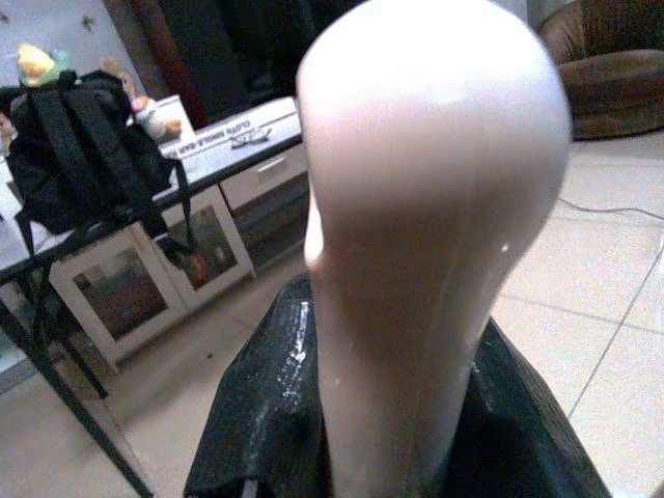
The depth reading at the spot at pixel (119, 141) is 30.6 in.
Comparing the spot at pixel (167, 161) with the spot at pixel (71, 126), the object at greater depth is the spot at pixel (167, 161).
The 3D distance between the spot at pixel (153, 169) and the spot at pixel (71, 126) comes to 7.1 in.
